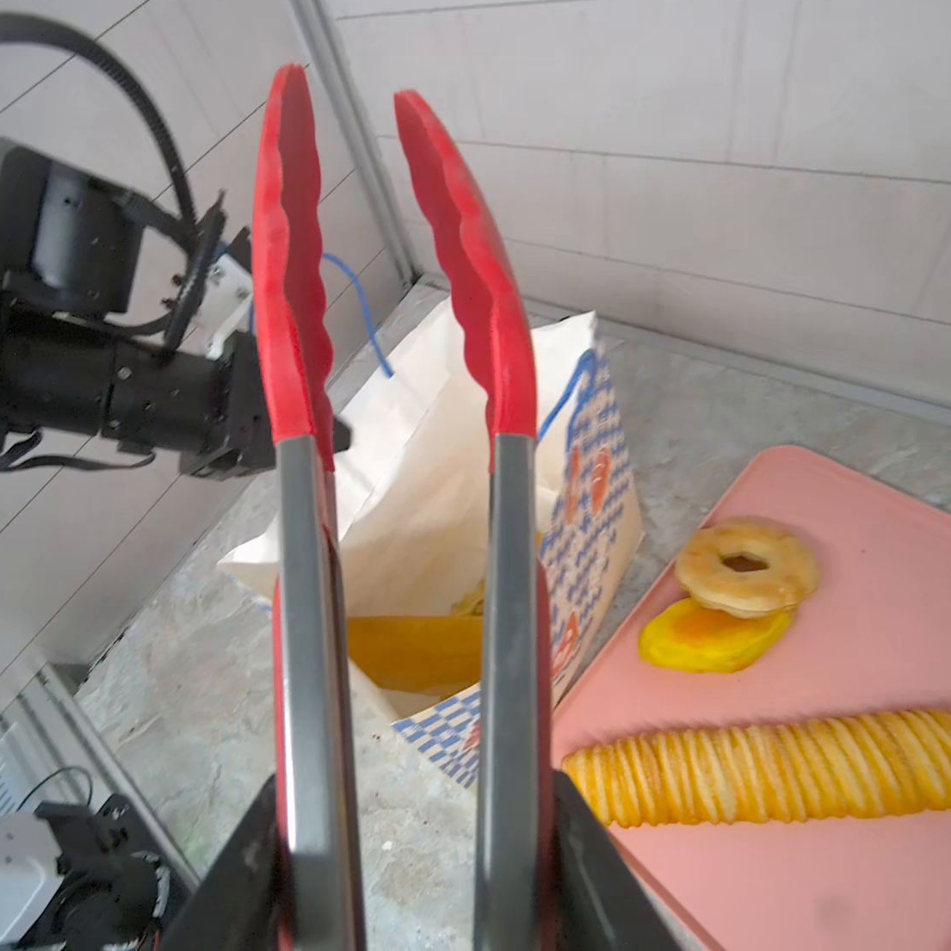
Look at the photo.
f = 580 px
If an object at the centre and the oval roll were listed from left to right, would the oval roll be listed after or before the centre object?
Answer: After
Suppose someone nudged the oval roll closer to the gripper. In the camera's view, would it shift right or left?
Answer: Left
